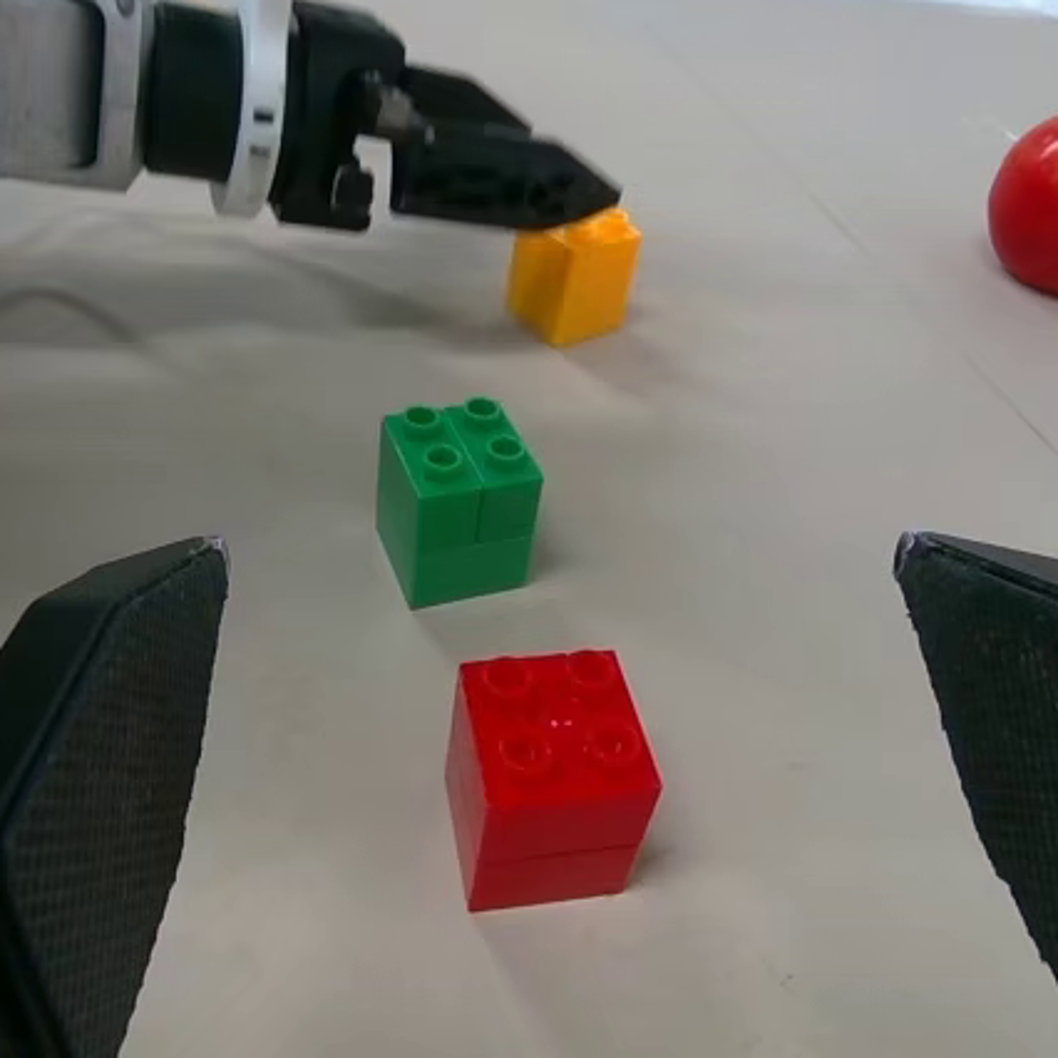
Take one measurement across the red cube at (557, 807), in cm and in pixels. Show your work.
Physical size ≈ 4.9 cm
Edges: (537, 657), (570, 900)
Apparent size = √((570 − 537)² + (900 − 657)²) = 245 px
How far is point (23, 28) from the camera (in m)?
0.248
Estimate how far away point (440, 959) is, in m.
0.184
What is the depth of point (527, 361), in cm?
33.7
